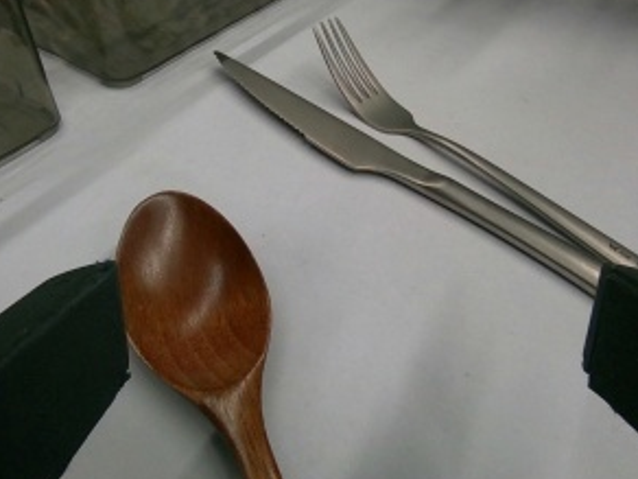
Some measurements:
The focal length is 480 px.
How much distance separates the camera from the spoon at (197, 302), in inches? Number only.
5.5
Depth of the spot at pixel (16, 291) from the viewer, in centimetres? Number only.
14.4
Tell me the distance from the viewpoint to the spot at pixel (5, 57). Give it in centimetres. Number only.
16.0
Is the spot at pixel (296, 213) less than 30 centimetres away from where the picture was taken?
yes
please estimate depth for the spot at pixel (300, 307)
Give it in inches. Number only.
6.0
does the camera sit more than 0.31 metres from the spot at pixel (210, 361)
no
